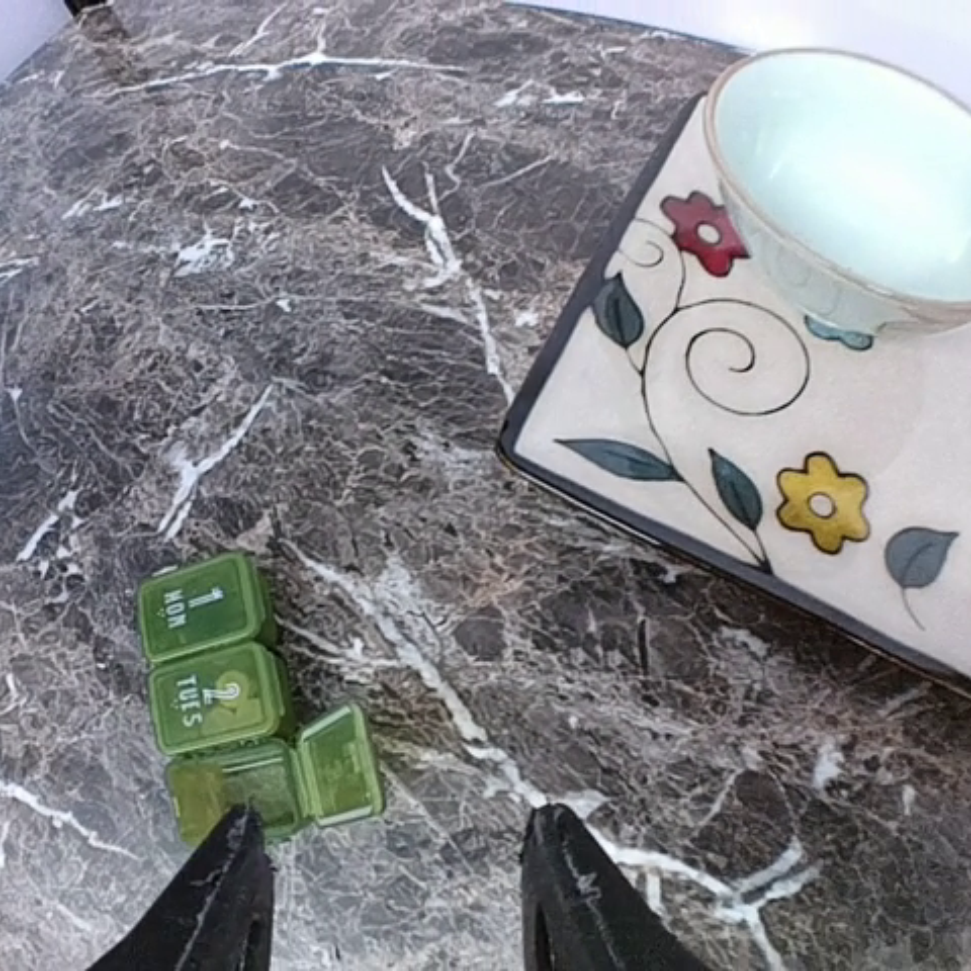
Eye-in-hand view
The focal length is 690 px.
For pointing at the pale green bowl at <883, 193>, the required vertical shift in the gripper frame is up.
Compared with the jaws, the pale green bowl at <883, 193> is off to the right.
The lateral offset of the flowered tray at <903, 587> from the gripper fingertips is 15 centimetres right.
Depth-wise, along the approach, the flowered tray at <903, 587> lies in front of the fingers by 8 centimetres.
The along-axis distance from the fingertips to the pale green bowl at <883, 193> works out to 15 centimetres.
